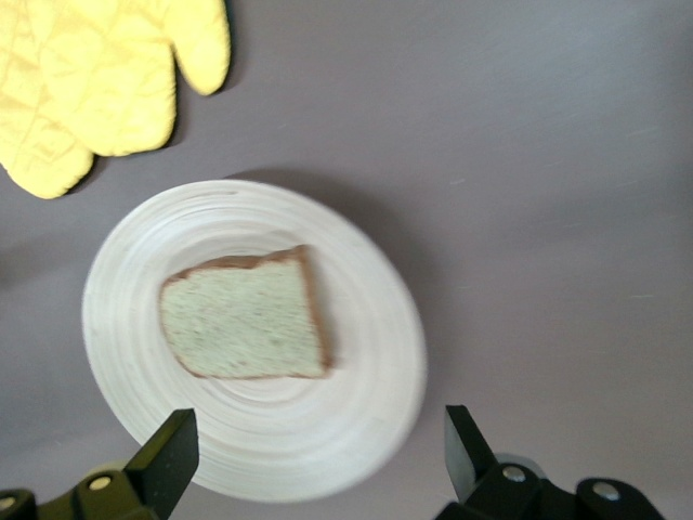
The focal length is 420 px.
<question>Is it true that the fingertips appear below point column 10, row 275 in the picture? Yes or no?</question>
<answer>yes</answer>
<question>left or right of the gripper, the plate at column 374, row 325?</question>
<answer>right</answer>
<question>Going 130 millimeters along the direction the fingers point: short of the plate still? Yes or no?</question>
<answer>yes</answer>
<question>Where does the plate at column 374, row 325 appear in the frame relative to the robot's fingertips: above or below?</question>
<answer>above</answer>
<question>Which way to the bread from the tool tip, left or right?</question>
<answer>left</answer>
